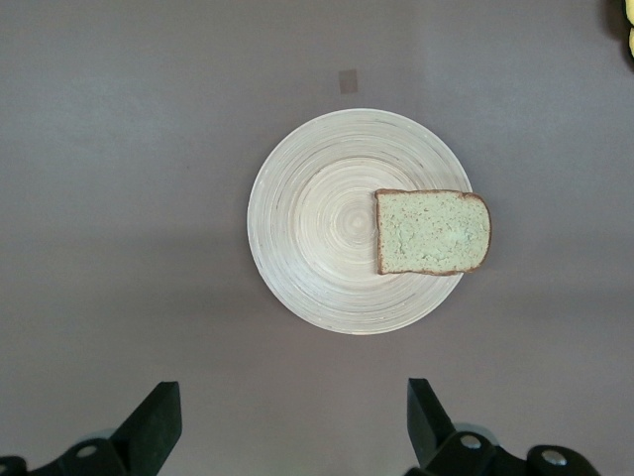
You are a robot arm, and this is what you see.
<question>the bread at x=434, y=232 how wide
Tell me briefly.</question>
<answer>Looks like 140 mm.</answer>
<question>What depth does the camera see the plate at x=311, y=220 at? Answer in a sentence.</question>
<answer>It's about 542 mm away.</answer>
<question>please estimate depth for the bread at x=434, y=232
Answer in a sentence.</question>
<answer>That's 497 mm.</answer>
